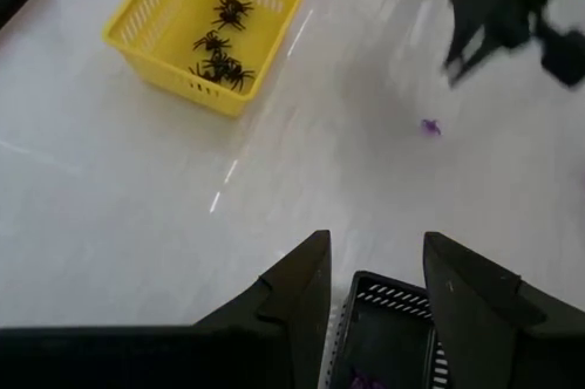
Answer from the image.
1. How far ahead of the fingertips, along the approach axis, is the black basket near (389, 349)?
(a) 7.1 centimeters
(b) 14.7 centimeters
b
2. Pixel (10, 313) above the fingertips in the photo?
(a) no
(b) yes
a
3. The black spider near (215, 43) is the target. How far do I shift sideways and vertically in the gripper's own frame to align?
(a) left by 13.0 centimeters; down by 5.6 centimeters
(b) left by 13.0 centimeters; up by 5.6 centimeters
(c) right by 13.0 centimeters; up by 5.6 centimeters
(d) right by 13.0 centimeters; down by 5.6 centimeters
b
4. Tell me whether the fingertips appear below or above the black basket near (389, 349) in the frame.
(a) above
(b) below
a
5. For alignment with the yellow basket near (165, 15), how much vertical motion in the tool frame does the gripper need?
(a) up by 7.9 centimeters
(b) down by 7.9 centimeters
a
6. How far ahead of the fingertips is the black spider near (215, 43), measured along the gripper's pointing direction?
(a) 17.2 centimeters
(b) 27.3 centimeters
b
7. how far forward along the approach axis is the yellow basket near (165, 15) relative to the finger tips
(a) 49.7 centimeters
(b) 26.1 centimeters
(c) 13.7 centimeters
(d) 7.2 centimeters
b
